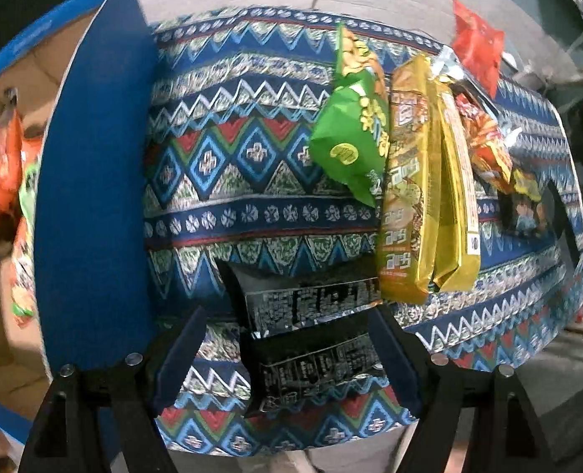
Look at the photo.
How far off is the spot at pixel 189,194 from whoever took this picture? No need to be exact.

16 centimeters

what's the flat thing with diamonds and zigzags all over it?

a patterned cloth

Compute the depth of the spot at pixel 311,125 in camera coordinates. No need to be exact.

18 centimeters

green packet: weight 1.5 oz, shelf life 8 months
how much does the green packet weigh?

the green packet weighs 1.5 oz.

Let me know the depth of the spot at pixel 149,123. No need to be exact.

17 centimeters

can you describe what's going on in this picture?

a bunch of shiny snack-style packets are spread out on a patterned cloth, with a blue-sided box holding more packets on the left. the dark gripper fingers poke in from the bottom of the view.

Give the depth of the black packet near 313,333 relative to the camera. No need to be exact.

13 centimeters

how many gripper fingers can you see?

two

